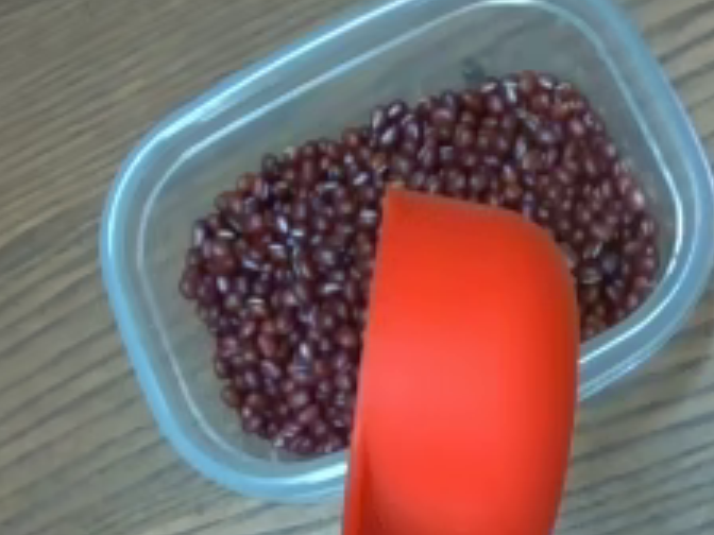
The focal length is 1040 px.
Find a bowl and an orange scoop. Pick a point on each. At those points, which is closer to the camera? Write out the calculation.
Bowl: at (505, 17), depth ≈ 28.4 cm
Orange scoop: at (470, 367), depth ≈ 12.4 cm
Depths: 12.4 < 28.4
Closer: orange scoop
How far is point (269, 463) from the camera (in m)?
0.272
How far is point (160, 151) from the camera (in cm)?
28.8
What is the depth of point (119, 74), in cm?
37.6
